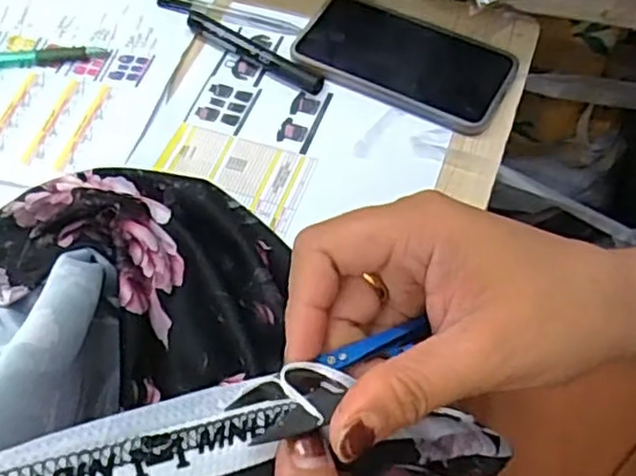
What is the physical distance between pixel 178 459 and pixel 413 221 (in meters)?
0.098

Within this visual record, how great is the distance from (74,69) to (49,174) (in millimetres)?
106

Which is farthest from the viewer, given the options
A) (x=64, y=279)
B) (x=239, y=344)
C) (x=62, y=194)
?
(x=62, y=194)

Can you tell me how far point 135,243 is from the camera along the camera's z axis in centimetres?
41.3

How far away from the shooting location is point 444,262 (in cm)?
21.0

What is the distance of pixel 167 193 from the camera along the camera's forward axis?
0.453 meters

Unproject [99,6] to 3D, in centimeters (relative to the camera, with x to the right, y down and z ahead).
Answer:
(-19.0, -20.2, 58.9)

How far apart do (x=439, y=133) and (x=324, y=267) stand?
31.5cm

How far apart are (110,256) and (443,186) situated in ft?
0.768

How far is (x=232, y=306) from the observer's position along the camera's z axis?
40.0cm

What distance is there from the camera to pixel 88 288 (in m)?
0.342

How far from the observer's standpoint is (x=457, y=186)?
1.583 ft

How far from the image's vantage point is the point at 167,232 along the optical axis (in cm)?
42.8

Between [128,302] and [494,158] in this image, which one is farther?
[494,158]

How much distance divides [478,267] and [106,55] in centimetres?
43.9

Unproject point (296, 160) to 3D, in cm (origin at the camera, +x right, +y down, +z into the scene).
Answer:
(-1.6, -5.6, 49.4)

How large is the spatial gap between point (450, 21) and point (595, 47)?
0.298 metres

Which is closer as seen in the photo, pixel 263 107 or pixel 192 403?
pixel 192 403

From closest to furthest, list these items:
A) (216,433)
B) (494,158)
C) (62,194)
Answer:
(216,433) → (62,194) → (494,158)

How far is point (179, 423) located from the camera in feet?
0.607

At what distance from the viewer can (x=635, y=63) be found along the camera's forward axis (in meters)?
0.804

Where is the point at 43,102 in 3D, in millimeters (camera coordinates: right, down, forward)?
(-214, -106, 529)

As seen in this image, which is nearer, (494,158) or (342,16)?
(494,158)
